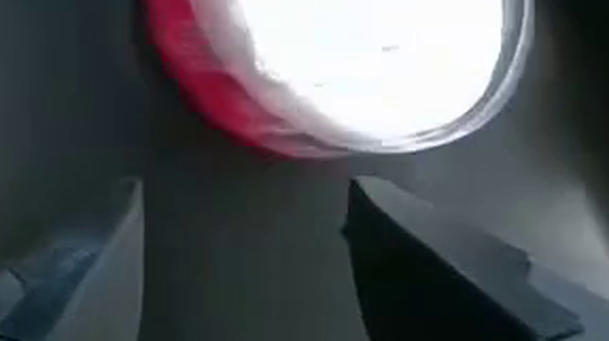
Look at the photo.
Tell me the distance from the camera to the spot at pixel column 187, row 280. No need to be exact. About 15 centimeters.
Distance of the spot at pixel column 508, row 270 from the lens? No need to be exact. About 8 centimeters.
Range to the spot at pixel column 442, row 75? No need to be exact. About 15 centimeters.
